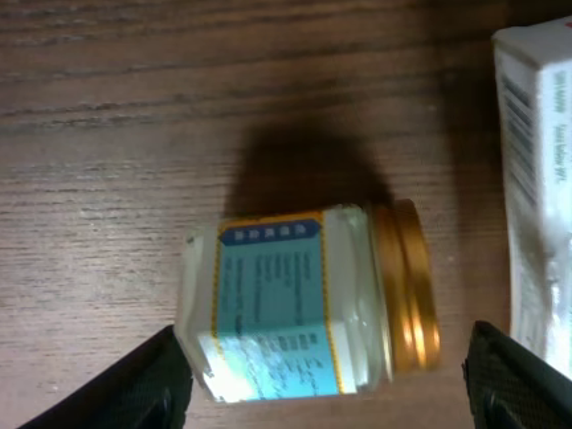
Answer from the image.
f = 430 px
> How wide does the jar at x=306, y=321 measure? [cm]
5.0 cm
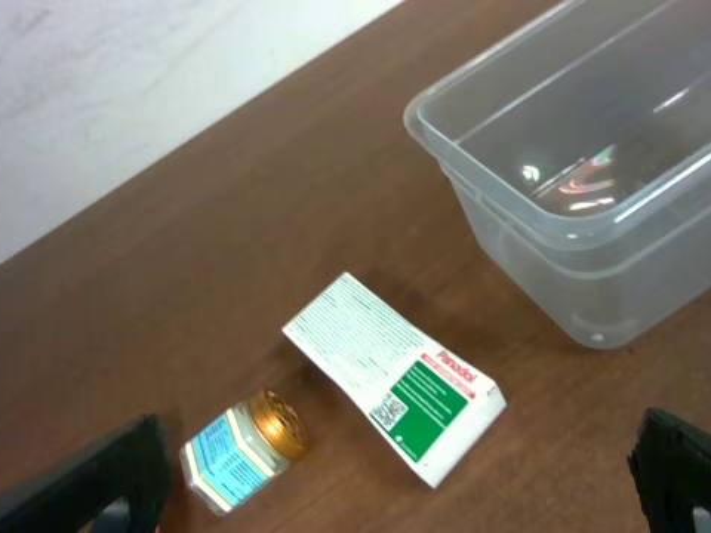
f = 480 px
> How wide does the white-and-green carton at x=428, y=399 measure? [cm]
4.5 cm
